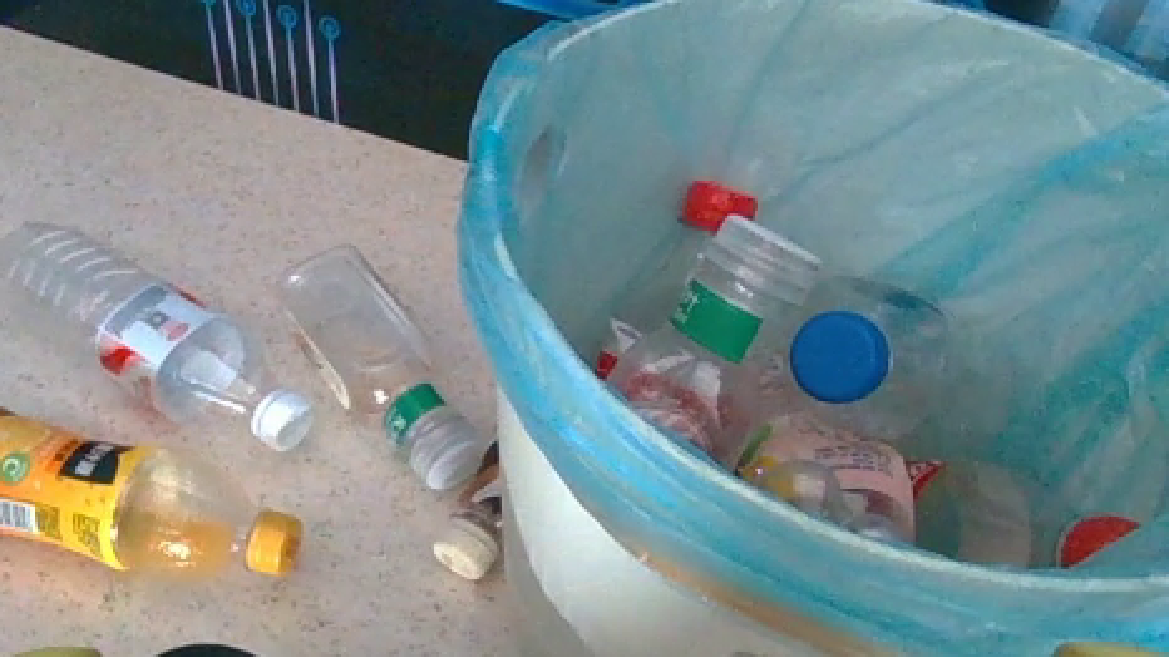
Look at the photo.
If the small white cap near column 282, row 420 got shoved away from the blue cap near column 839, row 347, would it move to the right from the camera's view?
A. no B. yes
A
To wedge a folded napkin into the gap between the blue cap near column 839, row 347 and the white-capped bottle near column 174, row 352, which side of the blue cap near column 839, row 347 should it go against, from the camera's view: left or right?
A. right B. left
B
If the robot must push one through a tight opening, which is the safer choice, the blue cap near column 839, row 347 or the white-capped bottle near column 174, row 352?
A. the blue cap B. the white-capped bottle
A
Is this statement false or true: the blue cap near column 839, row 347 is smaller than the white-capped bottle near column 174, row 352 in real life?
A. true B. false
A
If the white-capped bottle near column 174, row 352 is ranked as more distant from the camera than the blue cap near column 839, row 347, is that ranking correct or wrong?
A. correct B. wrong
A
